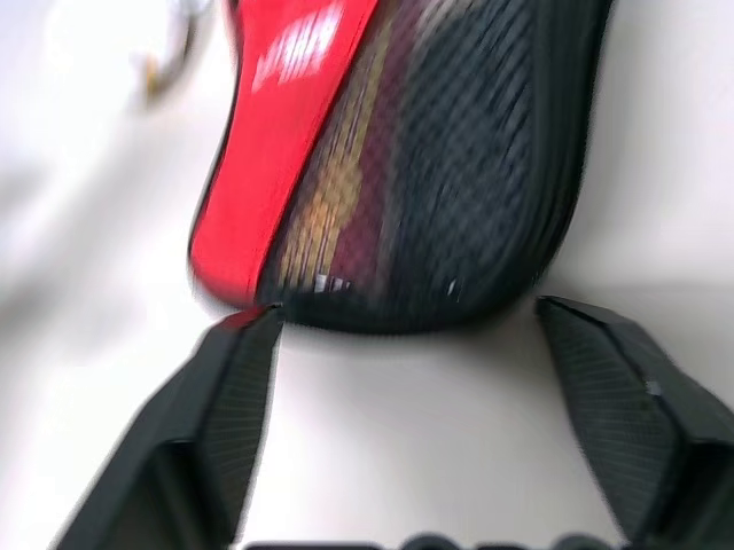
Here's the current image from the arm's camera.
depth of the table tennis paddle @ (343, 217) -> approx. 12.1cm
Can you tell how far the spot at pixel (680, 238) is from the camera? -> approx. 9.4cm
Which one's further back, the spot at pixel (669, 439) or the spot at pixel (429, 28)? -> the spot at pixel (429, 28)
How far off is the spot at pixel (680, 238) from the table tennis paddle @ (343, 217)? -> approx. 7.7cm
